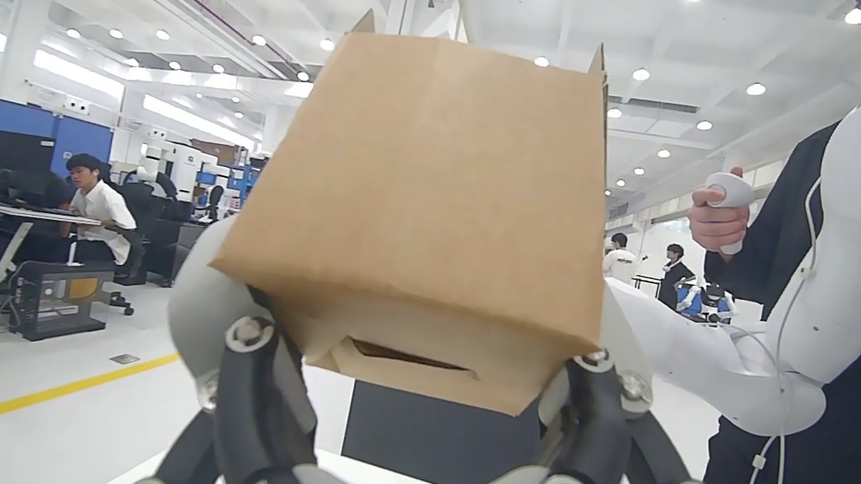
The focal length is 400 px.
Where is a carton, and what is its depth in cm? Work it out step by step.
Pixel: (425, 217)
Opposite edges: (255, 188), (603, 237)
Apparent size = √((603 − 255)² + (237 − 188)²) = 351 px
True size ≈ 8.4 cm
Distance from the camera = focal length × true size / apparent size = 400 × 8.4 / 351 = 9.6 cm
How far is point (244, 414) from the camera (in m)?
0.075
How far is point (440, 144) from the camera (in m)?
0.101
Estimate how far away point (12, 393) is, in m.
1.653
